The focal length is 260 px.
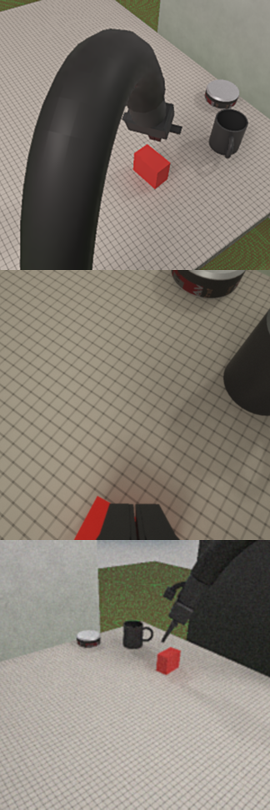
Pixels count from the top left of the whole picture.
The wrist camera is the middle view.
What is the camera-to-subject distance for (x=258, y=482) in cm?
22.8

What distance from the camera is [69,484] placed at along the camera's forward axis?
21.2cm

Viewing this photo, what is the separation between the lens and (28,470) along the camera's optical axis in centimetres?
21.4

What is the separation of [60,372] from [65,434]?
0.217 ft

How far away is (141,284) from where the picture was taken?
315 millimetres

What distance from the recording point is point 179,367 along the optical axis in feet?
0.886

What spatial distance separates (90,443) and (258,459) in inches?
5.97

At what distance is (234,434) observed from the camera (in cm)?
24.4

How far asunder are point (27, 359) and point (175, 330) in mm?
164

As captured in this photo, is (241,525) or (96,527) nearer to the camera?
(96,527)

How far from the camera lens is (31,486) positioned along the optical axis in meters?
0.209

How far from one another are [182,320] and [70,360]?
135mm

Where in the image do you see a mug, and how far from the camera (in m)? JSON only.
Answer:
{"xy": [269, 365], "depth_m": 0.202}

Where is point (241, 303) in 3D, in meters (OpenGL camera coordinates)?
(0.127, 0.122, -0.315)

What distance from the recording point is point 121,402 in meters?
0.248

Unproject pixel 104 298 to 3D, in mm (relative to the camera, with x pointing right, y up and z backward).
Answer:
(-36, 127, -302)
